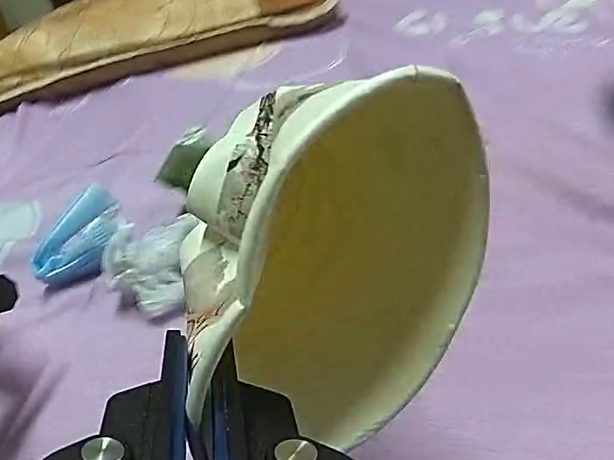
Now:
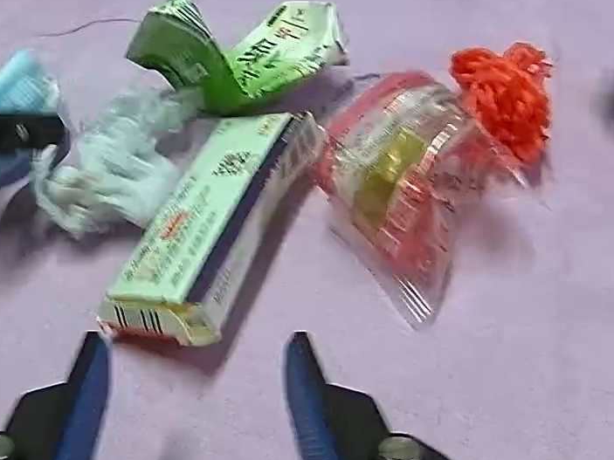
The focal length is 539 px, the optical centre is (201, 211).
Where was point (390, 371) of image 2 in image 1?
hidden
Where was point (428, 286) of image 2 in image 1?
hidden
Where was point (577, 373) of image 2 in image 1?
[501, 338]
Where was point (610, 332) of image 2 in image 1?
[523, 311]
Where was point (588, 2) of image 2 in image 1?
[508, 85]
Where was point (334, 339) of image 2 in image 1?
hidden
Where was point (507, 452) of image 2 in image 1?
[456, 392]
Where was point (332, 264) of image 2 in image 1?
hidden
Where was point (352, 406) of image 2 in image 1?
on the gripper
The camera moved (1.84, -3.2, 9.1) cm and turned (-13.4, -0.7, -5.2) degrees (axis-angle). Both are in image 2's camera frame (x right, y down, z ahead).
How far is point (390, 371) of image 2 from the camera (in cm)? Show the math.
Same point in image 1: hidden, so can't triangulate
Depth ≈ 15.8 cm
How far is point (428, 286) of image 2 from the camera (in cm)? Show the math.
Same point in image 1: hidden, so can't triangulate
Depth ≈ 17.6 cm
